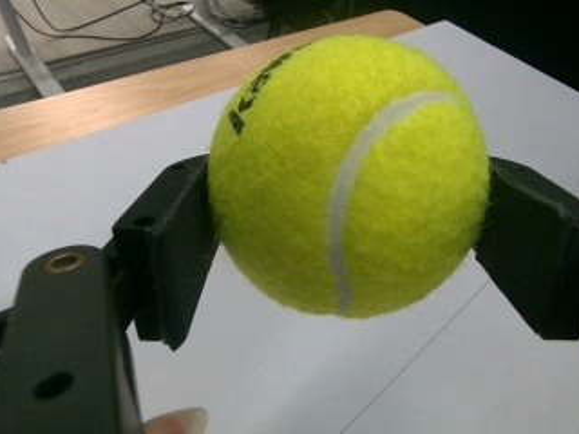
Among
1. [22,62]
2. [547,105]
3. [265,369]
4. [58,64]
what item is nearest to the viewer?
[265,369]

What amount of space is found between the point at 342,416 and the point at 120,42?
2.026 metres

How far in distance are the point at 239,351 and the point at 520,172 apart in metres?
0.186

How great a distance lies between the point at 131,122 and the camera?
360 mm

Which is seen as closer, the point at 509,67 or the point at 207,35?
the point at 509,67

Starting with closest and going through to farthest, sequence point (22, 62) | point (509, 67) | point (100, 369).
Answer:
point (100, 369) → point (509, 67) → point (22, 62)

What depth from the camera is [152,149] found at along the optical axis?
33.9 centimetres

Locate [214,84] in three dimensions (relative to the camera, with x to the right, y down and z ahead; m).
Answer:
(-0.085, -0.152, 0.454)

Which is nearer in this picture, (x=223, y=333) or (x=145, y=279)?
(x=145, y=279)

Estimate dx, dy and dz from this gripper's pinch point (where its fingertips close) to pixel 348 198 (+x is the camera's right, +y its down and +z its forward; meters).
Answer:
(-0.001, 0.001, -0.029)

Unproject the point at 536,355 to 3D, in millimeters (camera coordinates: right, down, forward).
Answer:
(162, 91, 244)

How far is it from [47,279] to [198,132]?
0.995 feet

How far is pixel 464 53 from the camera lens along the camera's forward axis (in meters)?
0.527

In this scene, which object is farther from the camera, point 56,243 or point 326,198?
point 56,243

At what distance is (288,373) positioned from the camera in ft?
0.740

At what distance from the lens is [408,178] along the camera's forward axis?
0.078m

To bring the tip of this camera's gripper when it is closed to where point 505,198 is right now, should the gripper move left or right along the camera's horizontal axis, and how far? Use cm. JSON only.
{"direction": "right", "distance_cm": 3.9}

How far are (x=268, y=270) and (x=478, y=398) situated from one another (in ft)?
0.653

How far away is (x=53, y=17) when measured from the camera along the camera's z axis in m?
1.923

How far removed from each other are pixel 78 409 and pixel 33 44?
214.1 cm

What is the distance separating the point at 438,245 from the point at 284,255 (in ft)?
0.112

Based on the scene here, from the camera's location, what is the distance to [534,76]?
1.660ft

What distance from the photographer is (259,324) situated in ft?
0.798

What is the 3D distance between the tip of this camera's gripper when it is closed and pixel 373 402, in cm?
15.9

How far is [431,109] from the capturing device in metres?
0.080

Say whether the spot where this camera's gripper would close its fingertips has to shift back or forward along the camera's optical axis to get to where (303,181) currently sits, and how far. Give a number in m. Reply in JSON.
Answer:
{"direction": "back", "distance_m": 0.027}

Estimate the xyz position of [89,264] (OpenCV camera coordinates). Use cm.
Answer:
(-3.6, 0.9, 7.4)
